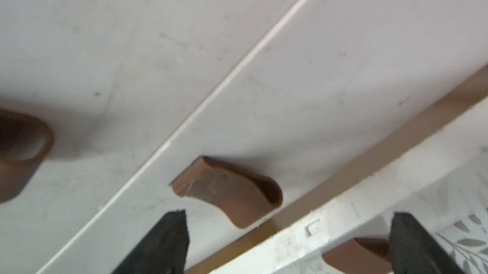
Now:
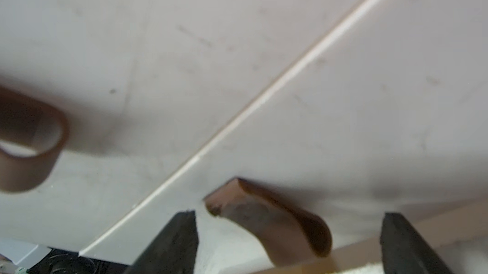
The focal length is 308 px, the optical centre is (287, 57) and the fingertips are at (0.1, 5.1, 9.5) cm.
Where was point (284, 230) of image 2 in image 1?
[243, 195]
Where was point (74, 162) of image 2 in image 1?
[46, 171]
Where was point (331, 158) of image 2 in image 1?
[279, 126]
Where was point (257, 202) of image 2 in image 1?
[221, 175]
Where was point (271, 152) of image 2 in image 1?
[232, 129]
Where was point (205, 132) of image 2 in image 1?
[175, 119]
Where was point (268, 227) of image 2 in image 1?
[229, 196]
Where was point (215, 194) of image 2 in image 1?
[182, 175]
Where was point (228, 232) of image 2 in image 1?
[197, 213]
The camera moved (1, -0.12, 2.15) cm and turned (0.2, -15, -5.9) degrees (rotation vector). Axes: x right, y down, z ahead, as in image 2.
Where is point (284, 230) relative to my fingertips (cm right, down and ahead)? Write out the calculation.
In image 1: (243, 195)
Lens distortion: small
Corrected for the turn = (243, 195) rotated by (-0.2, 15, 5.9) degrees = (310, 194)
Parallax in y = 194 − 230 = -36 px
Pixels from centre = 194 − 57 = 137 px
Depth = (focal length × move down − pixels from centre × move ahead) / parallax = (308 × (-0.12) − 137 × 2.15) / (-36) = (-36.96 − 294.55) / (-36) = -331.51 / (-36) = 9.2 cm
Right of the camera ≈ -0.1 cm
Down from the camera ≈ 4.9 cm
From the fingertips = (right, down, depth) − fingertips = (-0.1, 4.9, 9.2) − (0.1, 5.1, 9.5) = (-0.2, -0.2, -0.3) cm
Between the fingers? yes
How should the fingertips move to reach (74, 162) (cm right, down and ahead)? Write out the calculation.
In image 1: (46, 171)
Lens distortion: small
Corrected for the turn = (46, 171) rotated by (-0.2, 15, 5.9) degrees = (147, 137)
Parallax in x = 147 − 74 = 73 px
Pixels from centre = 147 − 287 = -140 px
Depth = (focal length × move right − pixels from centre × move ahead) / parallax = (308 × 1 − (-140) × 2.15) / 73 = (308 − (-301)) / 73 = 609 / 73 = 8.3 cm
Right of the camera = (x − centre x) × depth / focal length = (74 − 287) × 8.3 / 308 = -5.7 cm
Down from the camera = (y − centre y) × depth / focal length = (162 − 57) × 8.3 / 308 = 2.8 cm
From the fingertips = (right, down, depth) − fingertips = (-5.7, 2.8, 8.3) − (0.1, 5.1, 9.5) = (-5.8, -2.3, -1.2) cm
Between the fingers? no
